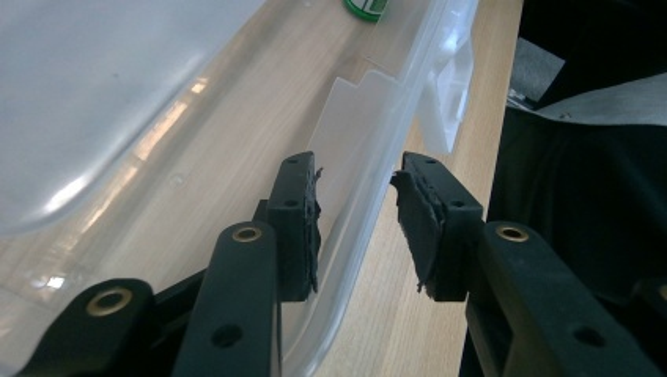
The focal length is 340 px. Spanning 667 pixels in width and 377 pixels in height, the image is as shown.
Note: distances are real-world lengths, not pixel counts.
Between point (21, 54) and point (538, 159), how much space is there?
374 millimetres

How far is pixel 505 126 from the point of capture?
35.5 cm

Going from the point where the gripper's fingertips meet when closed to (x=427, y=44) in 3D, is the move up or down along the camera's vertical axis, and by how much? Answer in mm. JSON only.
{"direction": "up", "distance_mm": 42}

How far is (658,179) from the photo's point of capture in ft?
0.778

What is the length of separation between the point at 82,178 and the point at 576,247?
0.975ft

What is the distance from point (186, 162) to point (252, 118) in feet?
0.148

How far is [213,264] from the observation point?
0.214 ft

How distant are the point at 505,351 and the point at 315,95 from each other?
0.181 m

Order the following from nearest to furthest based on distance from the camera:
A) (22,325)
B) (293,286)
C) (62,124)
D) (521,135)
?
(293,286), (22,325), (62,124), (521,135)

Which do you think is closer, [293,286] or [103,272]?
[293,286]

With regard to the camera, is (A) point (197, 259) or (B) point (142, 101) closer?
(A) point (197, 259)

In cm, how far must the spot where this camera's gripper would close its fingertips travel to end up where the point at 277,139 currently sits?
9.9

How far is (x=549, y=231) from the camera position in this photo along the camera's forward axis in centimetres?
24.7

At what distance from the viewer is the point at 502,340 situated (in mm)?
70

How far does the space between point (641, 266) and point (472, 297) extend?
0.203m

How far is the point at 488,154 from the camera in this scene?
0.781 feet

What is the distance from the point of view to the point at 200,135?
18.4 centimetres

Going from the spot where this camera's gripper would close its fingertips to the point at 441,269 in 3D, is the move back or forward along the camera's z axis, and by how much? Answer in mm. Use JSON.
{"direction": "back", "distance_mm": 24}

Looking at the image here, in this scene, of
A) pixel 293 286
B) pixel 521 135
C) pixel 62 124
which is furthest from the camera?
pixel 521 135

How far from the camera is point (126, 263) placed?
5.90 inches

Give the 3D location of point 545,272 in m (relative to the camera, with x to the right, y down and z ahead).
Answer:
(0.039, 0.016, 0.063)

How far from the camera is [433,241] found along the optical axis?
8.4cm

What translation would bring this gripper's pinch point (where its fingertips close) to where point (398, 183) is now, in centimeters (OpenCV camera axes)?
(1.7, 0.3, 0.5)

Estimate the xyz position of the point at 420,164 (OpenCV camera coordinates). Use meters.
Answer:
(0.027, -0.007, 0.104)

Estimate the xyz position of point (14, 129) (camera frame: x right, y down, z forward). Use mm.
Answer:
(-150, -28, 159)

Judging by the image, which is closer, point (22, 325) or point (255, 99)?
point (22, 325)
